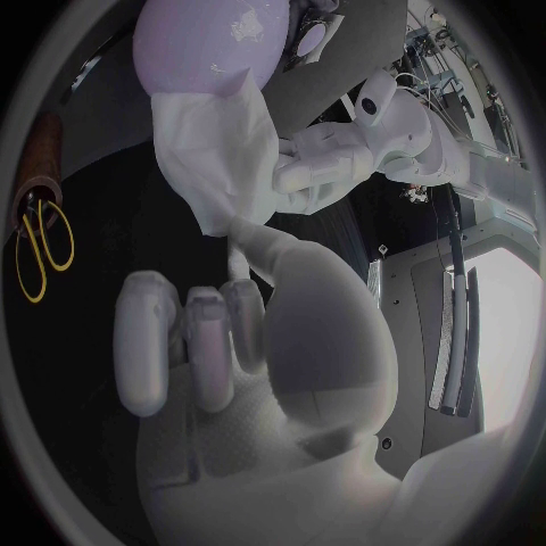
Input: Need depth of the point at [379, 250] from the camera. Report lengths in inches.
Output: Roughly 95.3 inches
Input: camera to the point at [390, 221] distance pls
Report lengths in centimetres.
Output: Roughly 211.2 centimetres
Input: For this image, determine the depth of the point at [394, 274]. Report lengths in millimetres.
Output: Roughly 1936 millimetres
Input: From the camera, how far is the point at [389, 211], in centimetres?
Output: Roughly 205.4 centimetres
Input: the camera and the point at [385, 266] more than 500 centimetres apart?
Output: No
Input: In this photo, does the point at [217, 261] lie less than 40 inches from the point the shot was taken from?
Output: Yes
